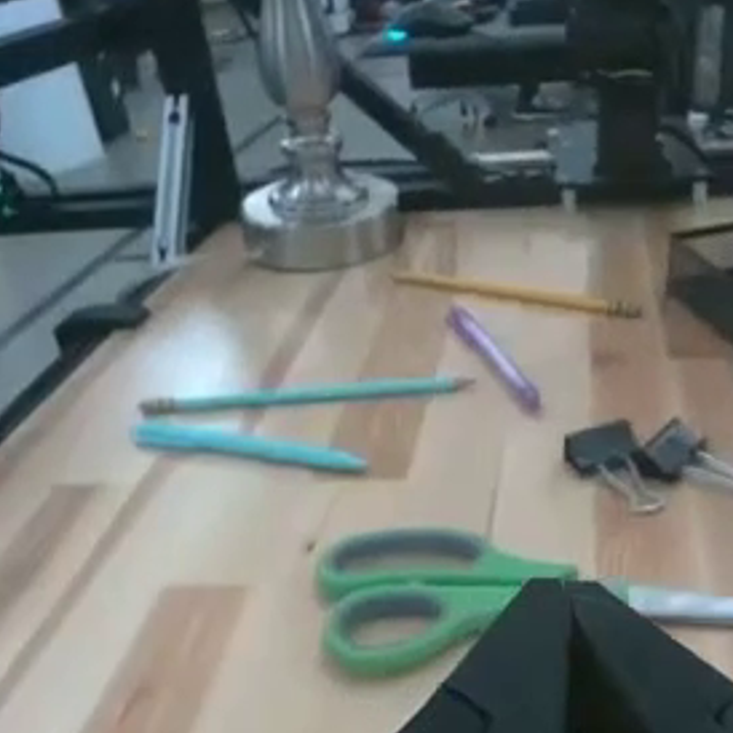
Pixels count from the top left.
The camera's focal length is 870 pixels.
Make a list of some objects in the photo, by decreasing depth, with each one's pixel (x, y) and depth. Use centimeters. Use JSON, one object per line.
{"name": "silver lamp base", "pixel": [274, 242], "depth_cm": 64.9}
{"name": "purple pen", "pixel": [464, 325], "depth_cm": 53.7}
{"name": "light blue pen", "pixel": [145, 434], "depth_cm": 46.1}
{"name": "black binder clip", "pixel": [608, 450], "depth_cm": 40.5}

